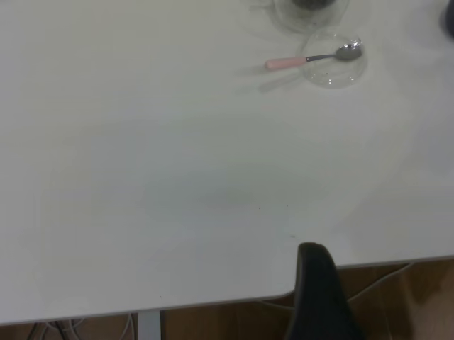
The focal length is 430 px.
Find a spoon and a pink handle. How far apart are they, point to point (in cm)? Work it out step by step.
Spoon: pixel (349, 52), depth ≈ 57.9 cm
Pink handle: pixel (274, 64), depth ≈ 57.3 cm
Offset across the image ≈ 10.0 cm
Depth offset = 57.9 - 57.3 = 0.6 cm
Straight-line distance = sqrt(offset across the image^2 + depth offset^2) = sqrt(10.0^2 + 0.6^2) = 10.0 cm
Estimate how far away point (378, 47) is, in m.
0.585
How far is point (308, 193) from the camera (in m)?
0.493
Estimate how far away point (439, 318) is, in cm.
147.9
